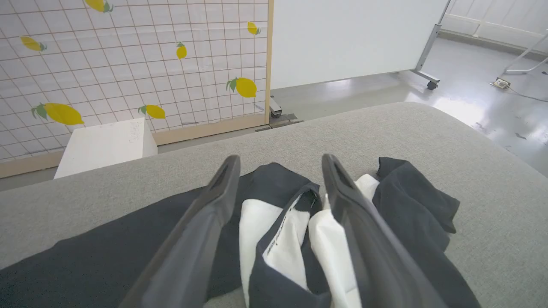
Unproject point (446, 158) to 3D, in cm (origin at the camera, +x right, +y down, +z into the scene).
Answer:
(30.3, 2.1, 35.3)

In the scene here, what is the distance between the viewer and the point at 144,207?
0.817 feet

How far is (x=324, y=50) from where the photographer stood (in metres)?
1.066

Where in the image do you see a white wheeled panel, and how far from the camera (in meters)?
[351,38], 1.082 meters

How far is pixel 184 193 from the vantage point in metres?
0.267

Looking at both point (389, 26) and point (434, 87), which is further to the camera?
point (434, 87)

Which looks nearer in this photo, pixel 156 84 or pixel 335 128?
pixel 335 128

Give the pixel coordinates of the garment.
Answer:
(274, 239)

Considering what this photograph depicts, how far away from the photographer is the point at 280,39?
93.7 centimetres

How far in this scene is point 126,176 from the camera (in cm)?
29.1

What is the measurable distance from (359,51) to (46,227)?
1.343 metres

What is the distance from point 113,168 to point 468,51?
3.027 metres

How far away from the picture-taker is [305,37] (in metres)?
0.979

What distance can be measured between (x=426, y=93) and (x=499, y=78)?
0.736 metres

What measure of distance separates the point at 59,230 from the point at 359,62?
4.480ft

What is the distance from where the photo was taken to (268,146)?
354 millimetres

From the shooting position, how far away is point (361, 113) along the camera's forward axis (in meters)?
0.464

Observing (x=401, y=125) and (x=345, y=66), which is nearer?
(x=401, y=125)

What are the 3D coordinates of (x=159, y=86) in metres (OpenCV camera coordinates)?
(-0.379, -0.201, 0.706)
